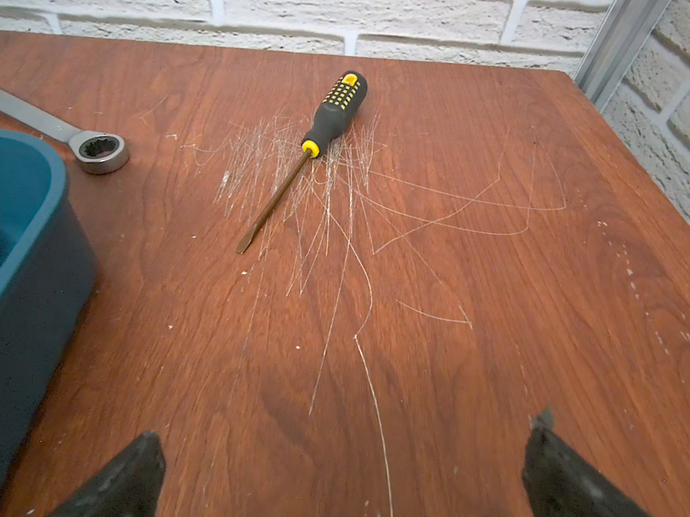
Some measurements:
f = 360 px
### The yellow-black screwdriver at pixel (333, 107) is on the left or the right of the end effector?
left

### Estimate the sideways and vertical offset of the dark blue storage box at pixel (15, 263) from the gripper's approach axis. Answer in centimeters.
left 10.9 centimeters and up 3.2 centimeters

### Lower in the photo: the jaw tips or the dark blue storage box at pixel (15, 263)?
the jaw tips

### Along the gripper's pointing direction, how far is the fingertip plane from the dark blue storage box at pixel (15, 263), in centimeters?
3.8 centimeters

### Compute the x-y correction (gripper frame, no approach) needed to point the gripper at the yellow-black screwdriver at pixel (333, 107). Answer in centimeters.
left 1.7 centimeters and up 5.4 centimeters

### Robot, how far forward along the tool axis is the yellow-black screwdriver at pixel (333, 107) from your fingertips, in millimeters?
233 millimeters

